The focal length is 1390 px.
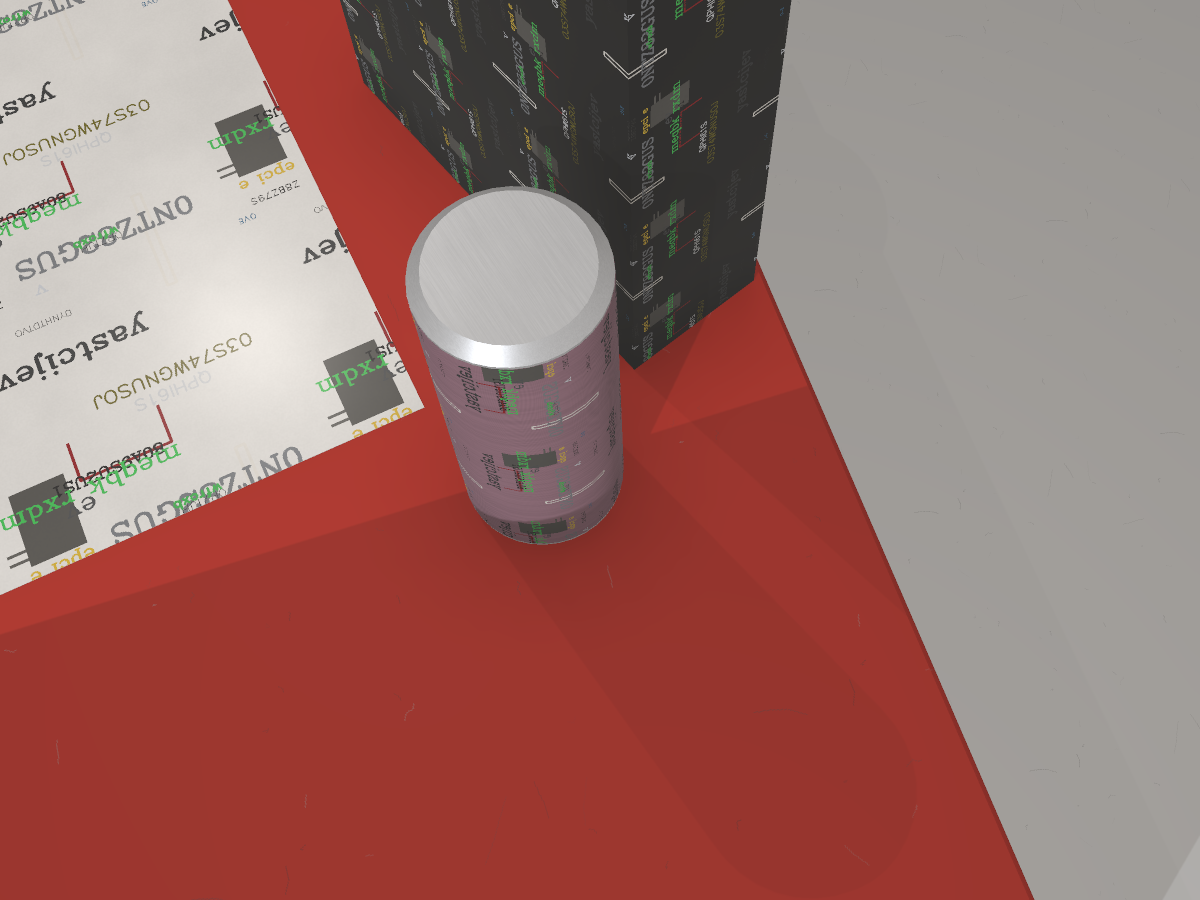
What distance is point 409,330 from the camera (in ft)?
1.621

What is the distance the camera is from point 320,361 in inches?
19.28

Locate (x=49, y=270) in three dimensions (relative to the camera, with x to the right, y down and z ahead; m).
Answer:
(-0.201, -0.066, 0.509)

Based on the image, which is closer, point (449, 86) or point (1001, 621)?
point (449, 86)

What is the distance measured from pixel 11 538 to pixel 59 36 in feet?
0.698

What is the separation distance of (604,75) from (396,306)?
0.557 feet

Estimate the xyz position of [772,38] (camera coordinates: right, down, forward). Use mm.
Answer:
(46, -111, 375)

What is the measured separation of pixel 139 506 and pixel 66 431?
0.041m

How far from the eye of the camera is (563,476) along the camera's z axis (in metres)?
0.407

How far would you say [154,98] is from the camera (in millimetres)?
539

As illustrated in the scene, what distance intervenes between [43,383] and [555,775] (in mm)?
228

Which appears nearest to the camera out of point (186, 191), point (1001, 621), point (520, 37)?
point (520, 37)

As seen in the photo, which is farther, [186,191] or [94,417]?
[186,191]

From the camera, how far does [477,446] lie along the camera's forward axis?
39.3 centimetres

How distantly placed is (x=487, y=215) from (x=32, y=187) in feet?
0.834

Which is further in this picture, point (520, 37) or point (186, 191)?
point (186, 191)

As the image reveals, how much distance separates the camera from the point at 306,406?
0.483 meters

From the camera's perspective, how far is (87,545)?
0.464m

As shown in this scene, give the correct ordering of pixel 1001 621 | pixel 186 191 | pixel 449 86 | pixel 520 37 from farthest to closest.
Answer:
1. pixel 1001 621
2. pixel 186 191
3. pixel 449 86
4. pixel 520 37

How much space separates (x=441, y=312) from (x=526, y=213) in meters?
0.035

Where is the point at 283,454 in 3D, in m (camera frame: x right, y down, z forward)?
(-0.108, 0.002, 0.476)

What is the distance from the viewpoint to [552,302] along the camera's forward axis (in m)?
0.343

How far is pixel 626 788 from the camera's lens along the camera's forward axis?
427mm
